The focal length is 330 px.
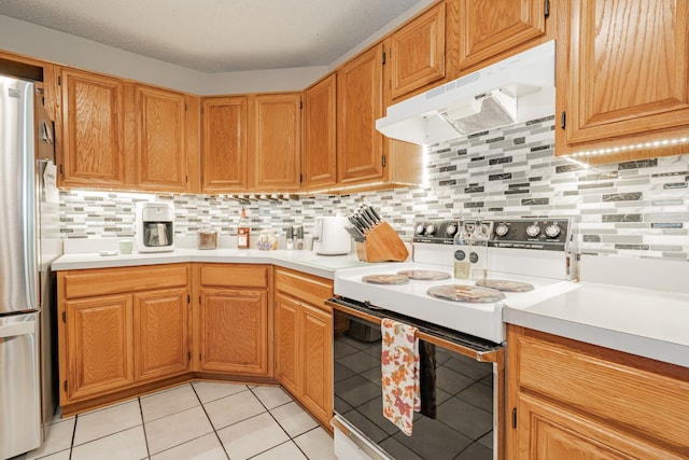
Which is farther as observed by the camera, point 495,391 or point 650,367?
point 495,391

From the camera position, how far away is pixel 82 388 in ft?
6.25

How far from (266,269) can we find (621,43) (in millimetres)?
1997

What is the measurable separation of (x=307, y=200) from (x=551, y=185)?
189 cm

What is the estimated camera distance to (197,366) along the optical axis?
2271 millimetres

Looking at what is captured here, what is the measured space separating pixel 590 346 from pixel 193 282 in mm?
2221

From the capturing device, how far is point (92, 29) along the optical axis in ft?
7.58

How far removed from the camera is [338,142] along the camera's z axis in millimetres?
2186

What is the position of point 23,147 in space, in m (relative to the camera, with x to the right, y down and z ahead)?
(-1.55, -0.40, 1.57)

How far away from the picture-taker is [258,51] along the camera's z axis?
2.62 meters

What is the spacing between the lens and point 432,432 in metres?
1.08

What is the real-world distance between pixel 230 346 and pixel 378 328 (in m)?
1.40

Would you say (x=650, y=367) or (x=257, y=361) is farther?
(x=257, y=361)

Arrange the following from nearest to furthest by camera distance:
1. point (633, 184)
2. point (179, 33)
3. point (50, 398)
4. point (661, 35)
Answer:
point (661, 35), point (633, 184), point (50, 398), point (179, 33)

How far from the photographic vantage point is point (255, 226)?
9.70 ft

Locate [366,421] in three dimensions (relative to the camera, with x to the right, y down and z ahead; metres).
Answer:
(0.09, 0.81, 1.37)

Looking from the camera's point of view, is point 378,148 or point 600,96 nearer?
point 600,96

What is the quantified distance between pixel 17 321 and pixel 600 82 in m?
2.61

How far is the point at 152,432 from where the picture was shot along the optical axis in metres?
1.74

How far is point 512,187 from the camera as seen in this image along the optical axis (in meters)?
1.55

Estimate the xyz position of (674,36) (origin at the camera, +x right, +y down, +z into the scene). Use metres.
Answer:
(0.91, -0.53, 0.90)

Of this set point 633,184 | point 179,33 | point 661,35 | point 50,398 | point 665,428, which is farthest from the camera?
point 179,33

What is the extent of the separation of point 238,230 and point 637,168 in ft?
8.37
